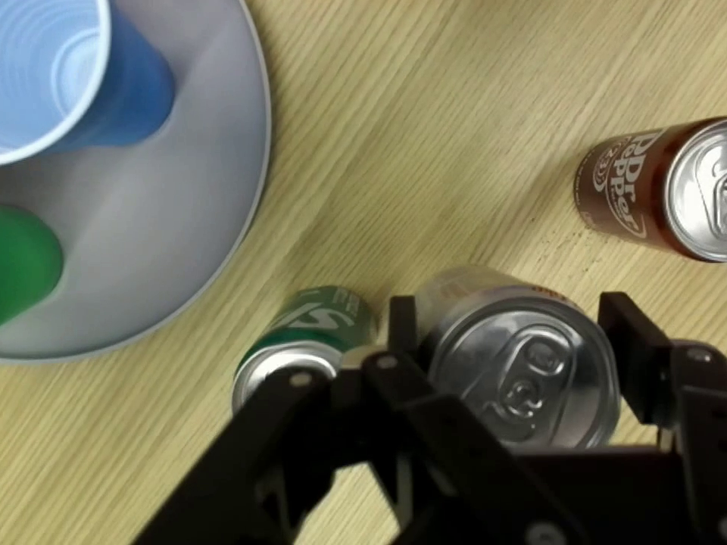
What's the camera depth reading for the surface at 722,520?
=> 6.9cm
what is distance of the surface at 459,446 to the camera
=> 8.9cm
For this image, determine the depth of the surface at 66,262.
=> 31.8cm
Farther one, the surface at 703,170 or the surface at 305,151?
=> the surface at 305,151
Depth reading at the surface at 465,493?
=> 7.7cm
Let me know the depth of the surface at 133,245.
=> 31.5cm
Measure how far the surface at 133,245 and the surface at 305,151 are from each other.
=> 10.7cm
